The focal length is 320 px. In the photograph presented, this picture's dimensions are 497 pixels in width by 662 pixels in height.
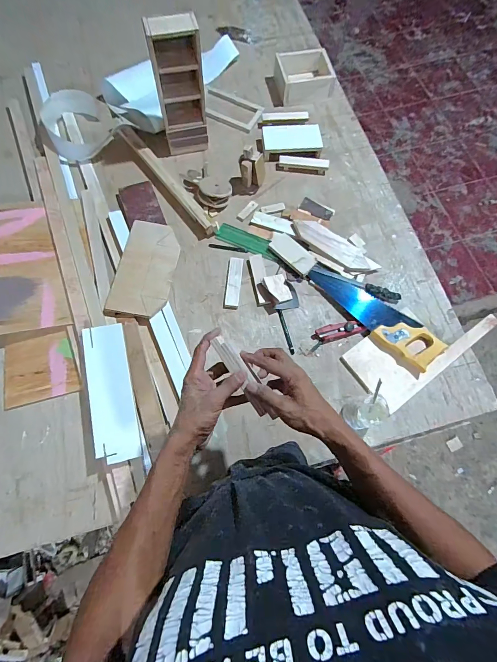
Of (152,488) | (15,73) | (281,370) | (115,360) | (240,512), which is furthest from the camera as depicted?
(15,73)

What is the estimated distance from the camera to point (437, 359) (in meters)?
0.746

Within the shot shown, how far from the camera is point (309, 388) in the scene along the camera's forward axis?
0.431 metres

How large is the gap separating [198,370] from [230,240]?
48.9 centimetres

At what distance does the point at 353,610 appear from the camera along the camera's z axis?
0.660ft

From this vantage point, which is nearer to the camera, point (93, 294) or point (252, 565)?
point (252, 565)

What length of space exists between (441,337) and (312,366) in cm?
33.8

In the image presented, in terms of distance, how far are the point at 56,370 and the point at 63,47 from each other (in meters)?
1.121

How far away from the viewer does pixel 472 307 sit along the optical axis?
1487mm

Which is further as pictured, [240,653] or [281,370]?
[281,370]

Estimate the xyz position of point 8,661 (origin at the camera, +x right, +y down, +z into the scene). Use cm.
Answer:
(-77.1, 106.4, 104.2)

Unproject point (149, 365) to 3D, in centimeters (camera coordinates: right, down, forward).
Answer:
(-21.6, 7.6, 70.9)

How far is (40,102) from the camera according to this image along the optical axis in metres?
0.961

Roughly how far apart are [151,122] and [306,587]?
1.074m

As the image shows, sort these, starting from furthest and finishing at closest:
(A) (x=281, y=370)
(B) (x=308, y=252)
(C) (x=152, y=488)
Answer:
(B) (x=308, y=252) > (A) (x=281, y=370) > (C) (x=152, y=488)

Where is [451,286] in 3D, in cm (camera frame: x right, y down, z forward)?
(93.9, -20.7, 150.3)

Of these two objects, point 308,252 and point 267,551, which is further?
point 308,252

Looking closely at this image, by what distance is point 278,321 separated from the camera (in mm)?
776

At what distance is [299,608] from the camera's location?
208 millimetres

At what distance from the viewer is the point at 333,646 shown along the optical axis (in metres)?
0.183

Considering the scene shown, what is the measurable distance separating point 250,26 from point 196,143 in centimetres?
64.8

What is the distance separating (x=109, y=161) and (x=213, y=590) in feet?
3.361

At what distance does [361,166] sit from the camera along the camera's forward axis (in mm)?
958
